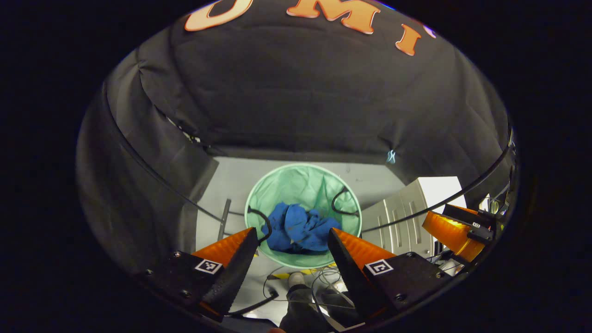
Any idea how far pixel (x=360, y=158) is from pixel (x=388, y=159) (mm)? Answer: About 300 millimeters.
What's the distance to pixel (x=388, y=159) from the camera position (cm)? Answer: About 108.0 centimeters.
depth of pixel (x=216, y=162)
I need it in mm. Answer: About 931 millimeters.
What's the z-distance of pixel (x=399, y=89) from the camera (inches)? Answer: About 20.1 inches.
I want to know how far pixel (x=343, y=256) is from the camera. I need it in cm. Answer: About 9.7 centimeters.
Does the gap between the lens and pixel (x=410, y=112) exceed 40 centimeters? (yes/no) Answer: Yes.
